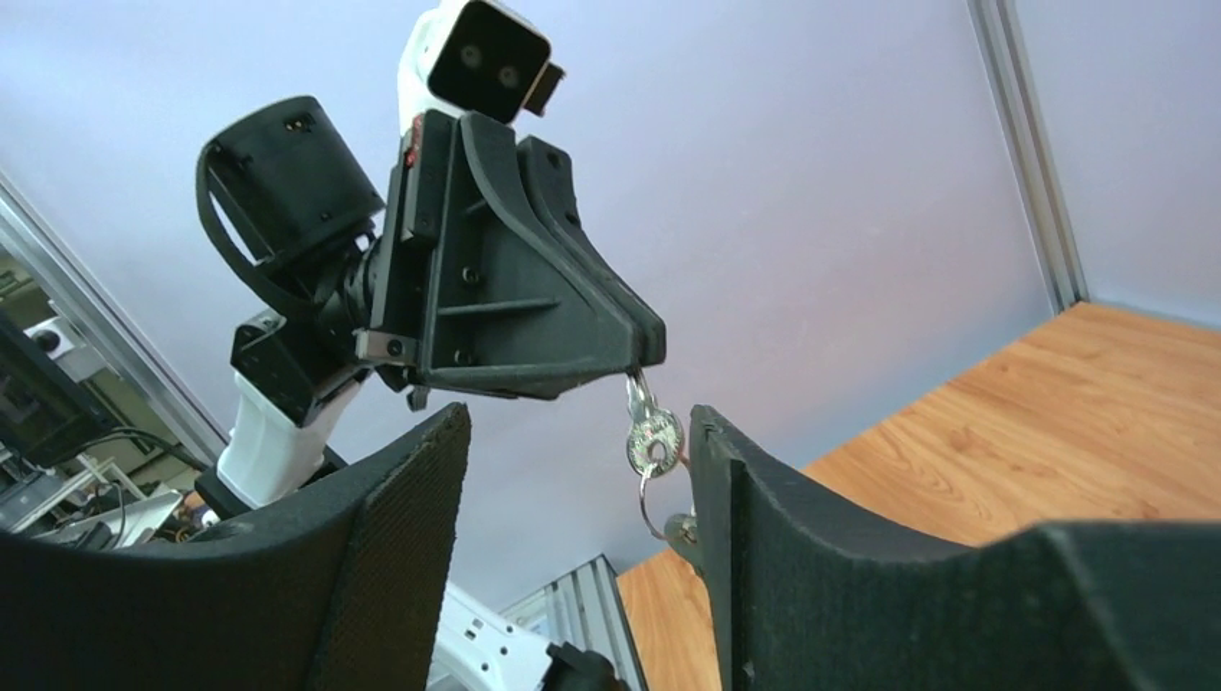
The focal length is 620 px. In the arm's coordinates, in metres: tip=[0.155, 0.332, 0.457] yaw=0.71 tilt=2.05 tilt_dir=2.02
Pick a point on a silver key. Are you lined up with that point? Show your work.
Silver key: at (654, 435)
Where the gripper would land if it went straight down: below the image
Error right in the image ≈ 0.013 m
Error up in the image ≈ 0.007 m
Image right, in the arm's axes = (cos(yaw), sin(yaw)) = (cos(0.71), sin(0.71)) = (0.758, 0.652)
Image up, in the arm's axes = (-sin(yaw), cos(yaw)) = (-0.652, 0.758)
Move = error right · image right + error up · image up = 0.013 · (0.758, 0.652) + 0.007 · (-0.652, 0.758) = (0.005, 0.014) m
New position = tip + move = (0.155, 0.332) + (0.005, 0.014) = (0.160, 0.346) m
Distance to move = √(0.005² + 0.014²) = 0.015 m
Lined up (within 0.02 m)? 0.015 < 0.02, so yes
